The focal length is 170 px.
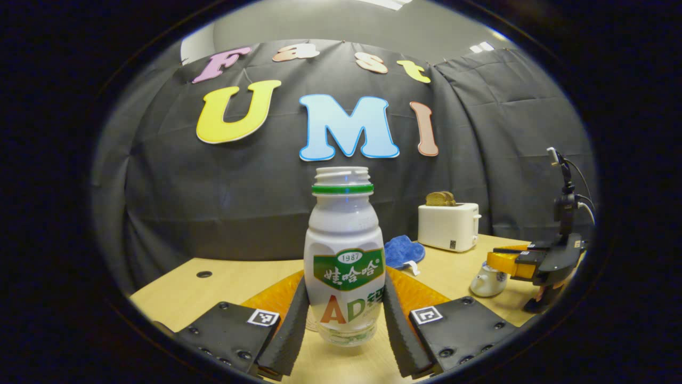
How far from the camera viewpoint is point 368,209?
0.106 meters

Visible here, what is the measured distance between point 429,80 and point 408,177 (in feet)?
2.749

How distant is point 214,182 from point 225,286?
390 mm

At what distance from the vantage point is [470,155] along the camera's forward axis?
0.702m

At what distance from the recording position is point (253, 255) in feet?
1.712

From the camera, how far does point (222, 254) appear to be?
49.1 centimetres

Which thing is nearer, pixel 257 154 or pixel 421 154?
pixel 257 154

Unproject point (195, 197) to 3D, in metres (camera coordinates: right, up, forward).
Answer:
(-0.526, -0.011, 0.455)

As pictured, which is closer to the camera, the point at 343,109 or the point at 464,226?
the point at 464,226

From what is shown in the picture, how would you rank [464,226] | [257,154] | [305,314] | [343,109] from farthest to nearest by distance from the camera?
[343,109] > [257,154] > [464,226] > [305,314]

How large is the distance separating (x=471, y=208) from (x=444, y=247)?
0.178 m

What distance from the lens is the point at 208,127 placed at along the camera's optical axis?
0.460 m

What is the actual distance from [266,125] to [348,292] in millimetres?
630

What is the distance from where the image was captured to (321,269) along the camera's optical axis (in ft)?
0.314

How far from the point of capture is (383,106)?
0.642 m

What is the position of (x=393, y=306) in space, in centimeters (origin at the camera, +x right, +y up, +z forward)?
(3.1, -7.5, 7.6)

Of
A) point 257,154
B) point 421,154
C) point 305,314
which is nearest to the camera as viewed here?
point 305,314

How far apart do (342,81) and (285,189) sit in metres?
0.596

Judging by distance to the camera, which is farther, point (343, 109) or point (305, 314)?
point (343, 109)

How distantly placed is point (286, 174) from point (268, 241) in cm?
27.1

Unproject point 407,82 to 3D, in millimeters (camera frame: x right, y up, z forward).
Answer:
(381, 720, 705)

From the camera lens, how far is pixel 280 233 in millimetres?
542

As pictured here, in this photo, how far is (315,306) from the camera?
104mm
